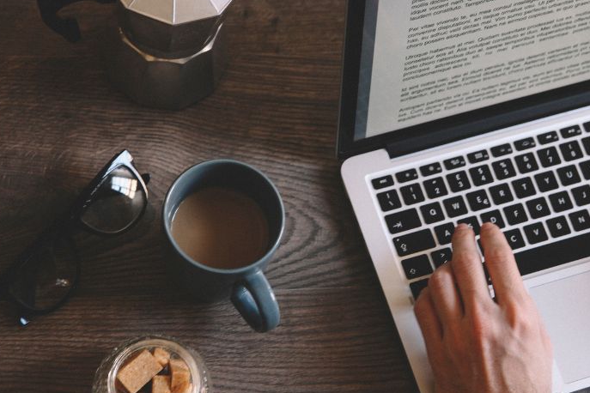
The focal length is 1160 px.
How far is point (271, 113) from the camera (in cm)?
95.8
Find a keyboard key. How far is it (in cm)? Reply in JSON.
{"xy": [569, 250], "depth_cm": 92.6}
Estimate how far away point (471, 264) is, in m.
0.88
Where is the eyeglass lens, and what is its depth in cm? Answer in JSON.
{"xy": [115, 202], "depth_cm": 90.4}
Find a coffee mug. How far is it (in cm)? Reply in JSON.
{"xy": [223, 245], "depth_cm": 87.2}
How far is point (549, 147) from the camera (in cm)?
94.8
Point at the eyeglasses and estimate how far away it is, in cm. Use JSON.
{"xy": [58, 244], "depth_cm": 89.0}
